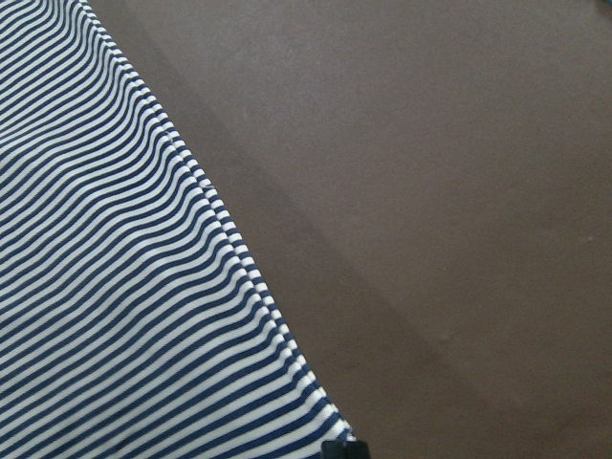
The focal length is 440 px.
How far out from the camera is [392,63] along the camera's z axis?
0.222 metres

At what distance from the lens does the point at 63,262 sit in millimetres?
208

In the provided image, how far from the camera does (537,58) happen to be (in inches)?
8.31

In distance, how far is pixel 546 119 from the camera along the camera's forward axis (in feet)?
0.670

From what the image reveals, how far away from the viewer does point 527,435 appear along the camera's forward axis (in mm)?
178

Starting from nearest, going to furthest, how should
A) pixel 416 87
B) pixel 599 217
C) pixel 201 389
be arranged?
1. pixel 201 389
2. pixel 599 217
3. pixel 416 87

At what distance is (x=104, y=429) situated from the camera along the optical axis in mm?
177

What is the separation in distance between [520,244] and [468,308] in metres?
0.037

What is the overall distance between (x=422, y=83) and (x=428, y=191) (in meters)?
0.055

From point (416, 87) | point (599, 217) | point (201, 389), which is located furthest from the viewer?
point (416, 87)

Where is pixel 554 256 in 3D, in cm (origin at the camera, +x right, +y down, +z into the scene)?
(10.7, 1.2, 19.1)

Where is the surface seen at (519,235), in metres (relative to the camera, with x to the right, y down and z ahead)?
(0.094, 0.003, 0.195)

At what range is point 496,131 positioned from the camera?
8.14 inches

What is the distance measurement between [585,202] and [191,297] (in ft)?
0.574

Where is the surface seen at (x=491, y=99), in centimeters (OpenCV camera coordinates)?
(8.8, -6.1, 21.0)

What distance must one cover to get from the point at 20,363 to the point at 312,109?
179mm

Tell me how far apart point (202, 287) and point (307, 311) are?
0.050 m

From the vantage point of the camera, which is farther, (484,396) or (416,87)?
(416,87)

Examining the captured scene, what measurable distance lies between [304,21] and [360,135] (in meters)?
0.073

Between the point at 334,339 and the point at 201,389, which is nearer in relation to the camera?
the point at 201,389

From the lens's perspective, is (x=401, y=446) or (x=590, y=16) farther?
(x=590, y=16)

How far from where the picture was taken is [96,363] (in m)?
0.188

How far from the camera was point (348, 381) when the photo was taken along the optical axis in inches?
7.60
